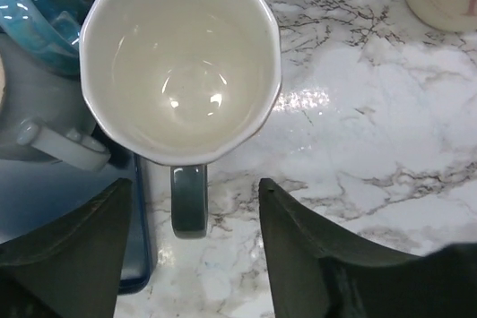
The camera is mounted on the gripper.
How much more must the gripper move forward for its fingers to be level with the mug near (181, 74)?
Around 1.9 in
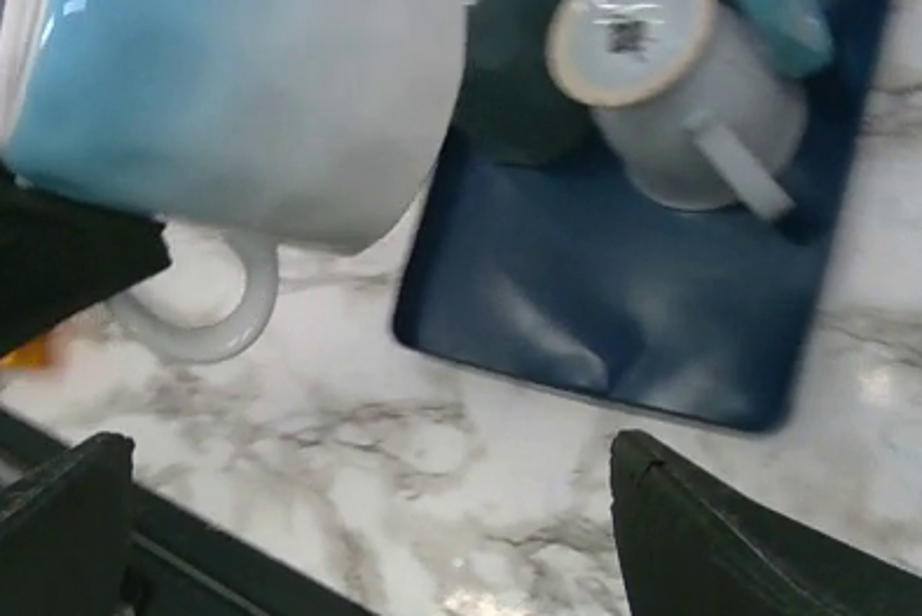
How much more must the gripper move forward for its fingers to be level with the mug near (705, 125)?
Around 8.3 in
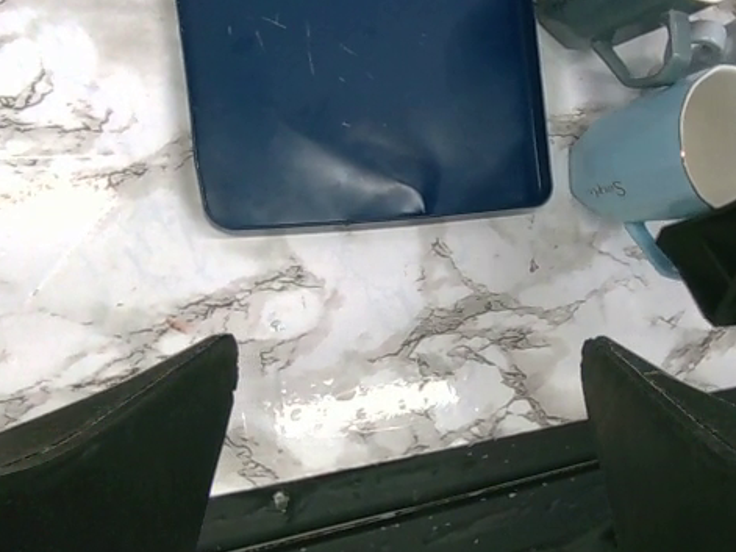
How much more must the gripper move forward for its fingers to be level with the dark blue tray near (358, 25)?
Around 10.2 in
